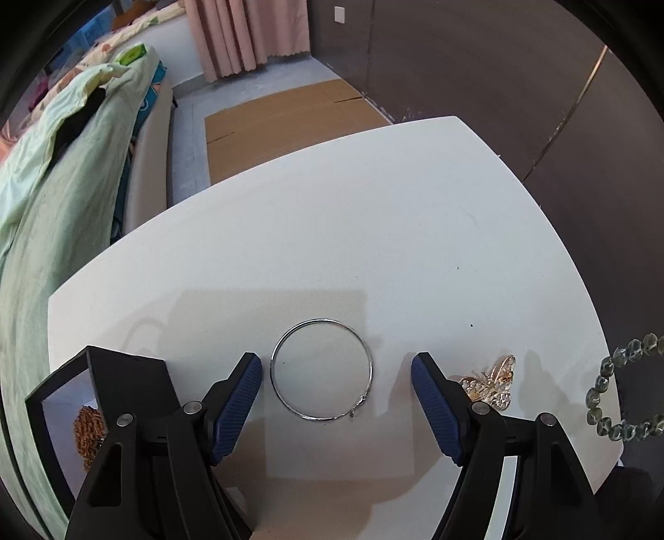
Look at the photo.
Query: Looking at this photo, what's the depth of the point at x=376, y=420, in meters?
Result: 0.11
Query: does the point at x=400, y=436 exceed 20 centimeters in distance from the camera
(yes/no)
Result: No
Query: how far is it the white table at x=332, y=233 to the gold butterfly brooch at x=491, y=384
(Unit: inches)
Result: 5
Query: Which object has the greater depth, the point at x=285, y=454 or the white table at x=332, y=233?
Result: white table at x=332, y=233
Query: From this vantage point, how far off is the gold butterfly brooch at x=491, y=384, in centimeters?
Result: 11
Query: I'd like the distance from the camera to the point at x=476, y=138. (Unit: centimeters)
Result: 17
